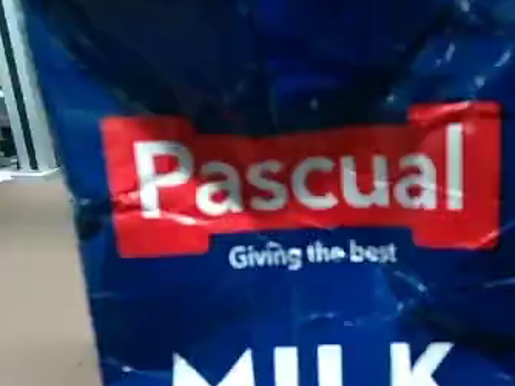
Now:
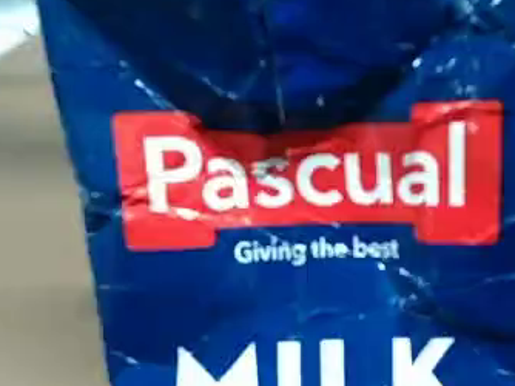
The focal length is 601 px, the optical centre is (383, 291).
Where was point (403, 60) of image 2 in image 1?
moved
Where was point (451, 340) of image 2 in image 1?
moved
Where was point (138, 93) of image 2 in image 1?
moved
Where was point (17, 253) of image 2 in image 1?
[34, 305]
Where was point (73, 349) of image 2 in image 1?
out of view
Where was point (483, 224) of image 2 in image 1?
moved
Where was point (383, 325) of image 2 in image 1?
moved
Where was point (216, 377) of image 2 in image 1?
moved
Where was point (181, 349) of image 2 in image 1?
moved
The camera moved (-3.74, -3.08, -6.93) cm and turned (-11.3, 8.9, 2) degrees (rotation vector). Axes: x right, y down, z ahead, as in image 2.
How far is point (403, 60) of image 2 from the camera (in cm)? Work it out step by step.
Match in image 1: it moved, so can't triangulate
Depth ≈ 7.1 cm
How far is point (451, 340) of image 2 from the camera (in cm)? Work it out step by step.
Match in image 1: it moved, so can't triangulate
Depth ≈ 8.0 cm
